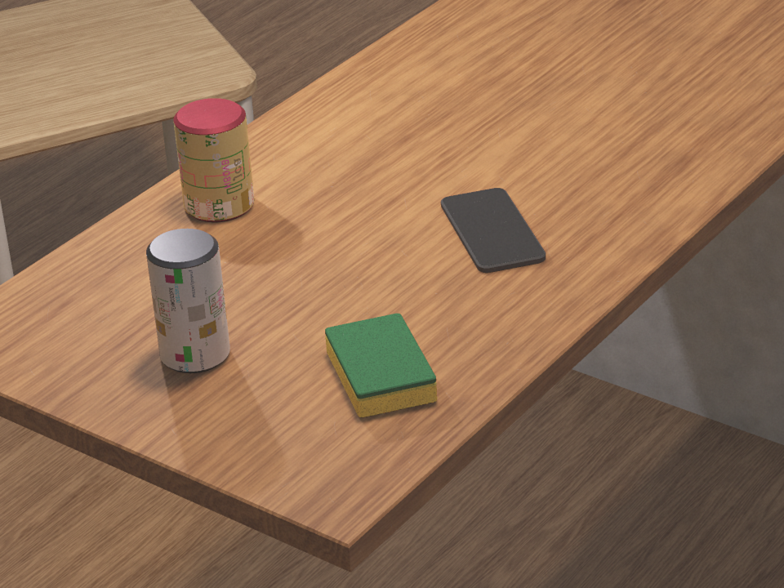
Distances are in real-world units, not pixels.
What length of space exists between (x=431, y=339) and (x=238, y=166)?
1.023 ft

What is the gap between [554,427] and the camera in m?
3.024

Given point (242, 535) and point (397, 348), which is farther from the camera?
point (242, 535)

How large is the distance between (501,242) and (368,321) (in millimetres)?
209

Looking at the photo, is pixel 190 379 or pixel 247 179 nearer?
pixel 190 379

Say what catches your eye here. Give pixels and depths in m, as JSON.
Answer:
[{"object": "phone", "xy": [492, 230], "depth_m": 2.120}]

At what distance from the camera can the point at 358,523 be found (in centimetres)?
175.4

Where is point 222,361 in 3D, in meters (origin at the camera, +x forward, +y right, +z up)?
(1.955, -0.157, -0.063)

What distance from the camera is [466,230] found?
2123 millimetres

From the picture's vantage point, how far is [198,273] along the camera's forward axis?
6.202 ft

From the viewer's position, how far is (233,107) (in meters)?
2.153

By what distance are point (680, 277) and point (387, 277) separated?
0.949m

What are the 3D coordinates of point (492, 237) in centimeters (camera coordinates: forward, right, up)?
(211.0, 10.1, 5.7)

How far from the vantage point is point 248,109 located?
300.3 cm

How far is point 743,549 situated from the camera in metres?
2.780

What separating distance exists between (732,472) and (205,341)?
3.923 feet

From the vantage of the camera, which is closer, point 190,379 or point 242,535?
point 190,379

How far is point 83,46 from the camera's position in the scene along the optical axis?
3099 mm
